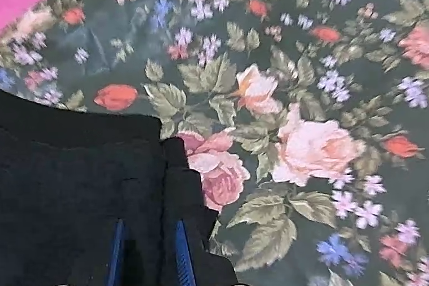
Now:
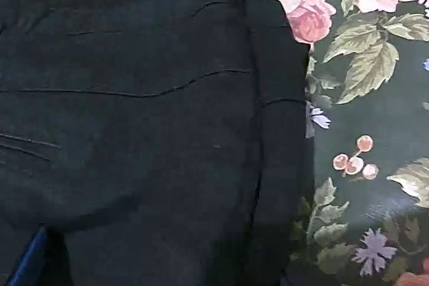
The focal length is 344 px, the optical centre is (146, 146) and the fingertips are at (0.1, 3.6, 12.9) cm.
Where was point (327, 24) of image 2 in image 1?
[239, 188]
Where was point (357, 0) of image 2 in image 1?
[272, 167]
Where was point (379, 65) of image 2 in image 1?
[276, 240]
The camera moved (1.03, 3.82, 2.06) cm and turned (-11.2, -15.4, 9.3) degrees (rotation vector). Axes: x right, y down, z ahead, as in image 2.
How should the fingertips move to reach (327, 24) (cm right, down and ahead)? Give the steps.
Same point in image 1: (239, 188)
Lens distortion: too large to triangulate
Depth ≈ 14.6 cm
Right of the camera ≈ 9.0 cm
Down from the camera ≈ -6.1 cm
From the fingertips = (right, down, depth) − fingertips = (9.0, -6.1, 14.6) − (0.1, 3.6, 12.9) = (8.9, -9.7, 1.7) cm
Between the fingers? no
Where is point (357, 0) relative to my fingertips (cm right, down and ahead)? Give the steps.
Same point in image 1: (272, 167)
Lens distortion: too large to triangulate
Depth ≈ 14.2 cm
Right of the camera ≈ 11.0 cm
Down from the camera ≈ -7.6 cm
From the fingertips = (right, down, depth) − fingertips = (11.0, -7.6, 14.2) − (0.1, 3.6, 12.9) = (10.9, -11.2, 1.3) cm
Between the fingers? no
